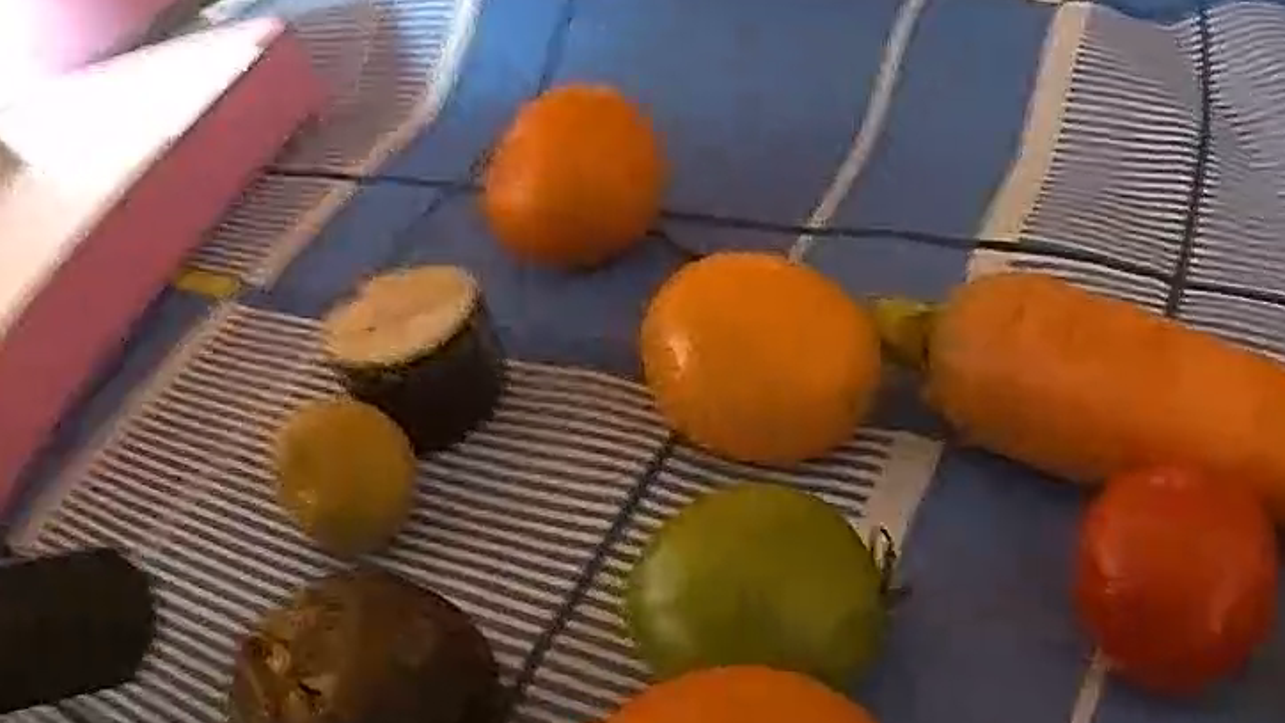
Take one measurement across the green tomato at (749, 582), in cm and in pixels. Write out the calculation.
Physical size ≈ 3.4 cm
Edges: (629, 575), (886, 591)
Size in pixels = √((886 − 629)² + (591 − 575)²) = 257 px
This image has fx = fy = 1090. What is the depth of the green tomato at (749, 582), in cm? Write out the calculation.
Depth = focal length × physical size / size in pixels = 1090 × 3.4 / 257 = 14.4 cm
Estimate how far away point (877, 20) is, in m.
0.27
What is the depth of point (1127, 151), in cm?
22.2
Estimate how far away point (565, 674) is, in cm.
16.0
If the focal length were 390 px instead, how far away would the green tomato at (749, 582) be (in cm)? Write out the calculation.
Depth = focal length × physical size / size in pixels = 390 × 3.4 / 257 = 5.2 cm
